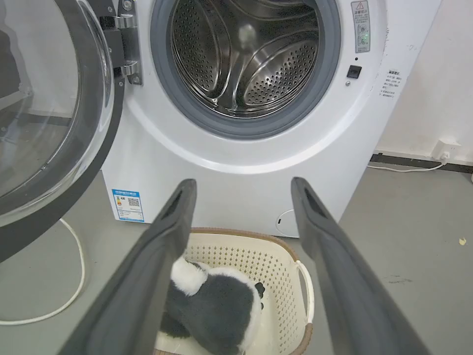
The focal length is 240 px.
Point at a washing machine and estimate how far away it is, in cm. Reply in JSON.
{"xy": [316, 54], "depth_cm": 46.6}
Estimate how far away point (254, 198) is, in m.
0.598
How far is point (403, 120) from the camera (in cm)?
103.5
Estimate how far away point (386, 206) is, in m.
0.899
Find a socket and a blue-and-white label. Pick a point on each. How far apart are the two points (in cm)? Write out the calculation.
Socket: pixel (447, 146), depth: about 106.5 cm
Blue-and-white label: pixel (127, 202), depth: about 61.5 cm
Difference across the image: about 123.1 cm
Depth difference = 106.5 - 61.5 = 45.0 cm
Total distance = sqrt(difference across the image^2 + depth difference^2) = sqrt(123.1^2 + 45.0^2) = 131.1 cm
